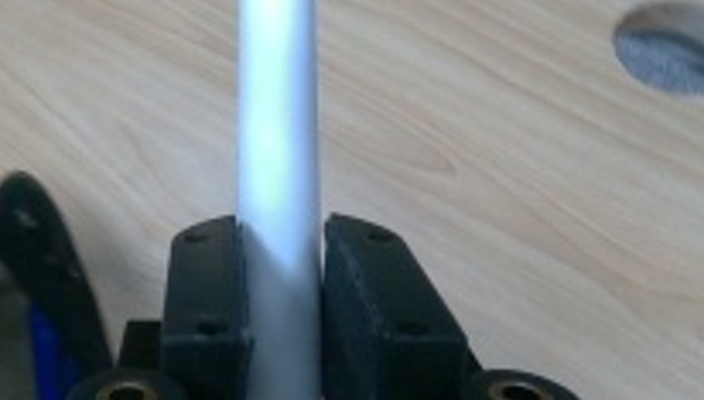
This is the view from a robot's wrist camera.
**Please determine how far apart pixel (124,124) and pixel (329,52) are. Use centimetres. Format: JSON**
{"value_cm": 9}

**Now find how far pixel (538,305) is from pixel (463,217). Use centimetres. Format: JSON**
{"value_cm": 4}

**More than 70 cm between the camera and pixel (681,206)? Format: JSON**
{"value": false}

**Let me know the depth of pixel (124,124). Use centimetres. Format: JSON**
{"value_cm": 31}

